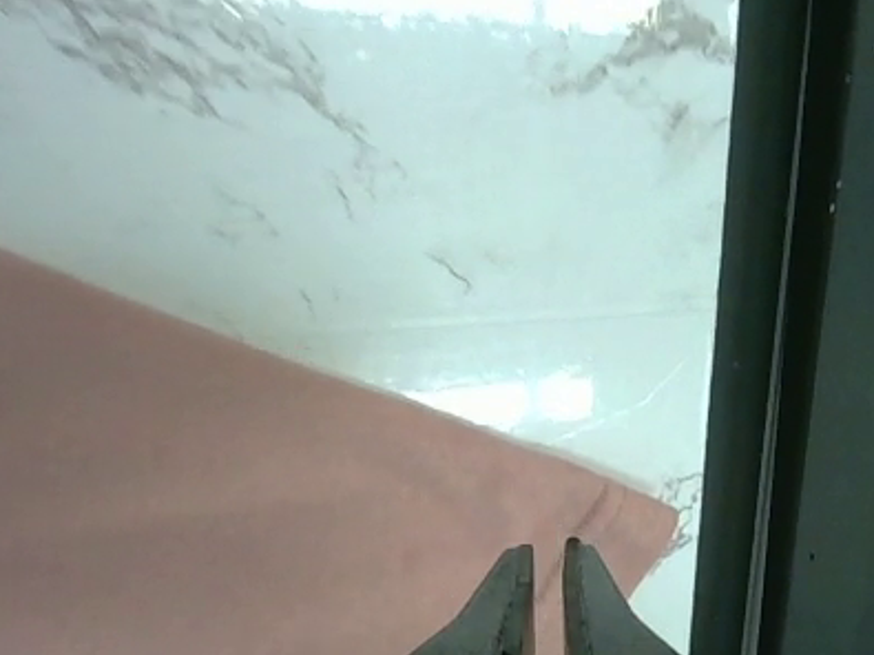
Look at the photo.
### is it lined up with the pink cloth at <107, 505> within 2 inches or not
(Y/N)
N.

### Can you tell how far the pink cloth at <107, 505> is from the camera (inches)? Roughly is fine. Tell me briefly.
The camera sees the pink cloth at <107, 505> at a depth of 8 inches.

